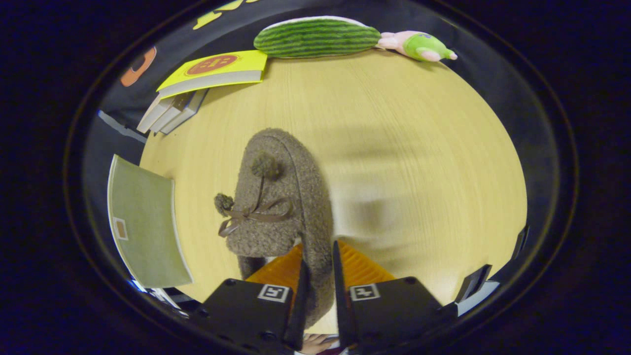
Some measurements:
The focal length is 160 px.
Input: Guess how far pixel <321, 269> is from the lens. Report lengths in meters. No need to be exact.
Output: around 0.11 meters
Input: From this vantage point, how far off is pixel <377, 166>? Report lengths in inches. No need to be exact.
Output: around 7 inches
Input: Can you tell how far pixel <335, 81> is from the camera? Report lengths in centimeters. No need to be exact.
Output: around 24 centimeters
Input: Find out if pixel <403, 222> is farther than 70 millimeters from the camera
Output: yes
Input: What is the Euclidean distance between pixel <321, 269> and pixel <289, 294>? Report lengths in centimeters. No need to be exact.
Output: around 5 centimeters
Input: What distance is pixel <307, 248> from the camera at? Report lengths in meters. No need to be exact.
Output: around 0.12 meters
